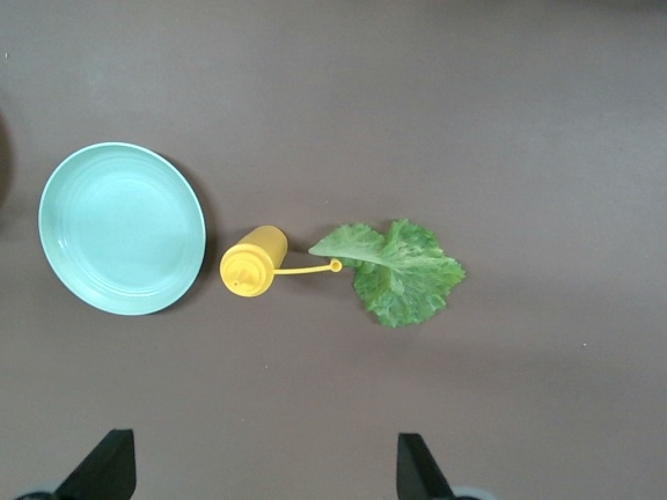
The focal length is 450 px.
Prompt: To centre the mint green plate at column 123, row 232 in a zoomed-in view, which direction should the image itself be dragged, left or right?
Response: Right

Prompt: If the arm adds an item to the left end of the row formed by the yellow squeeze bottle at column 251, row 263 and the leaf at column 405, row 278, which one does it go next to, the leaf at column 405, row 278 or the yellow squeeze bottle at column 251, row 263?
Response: The yellow squeeze bottle

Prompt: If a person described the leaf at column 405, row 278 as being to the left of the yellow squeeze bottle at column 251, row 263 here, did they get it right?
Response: No

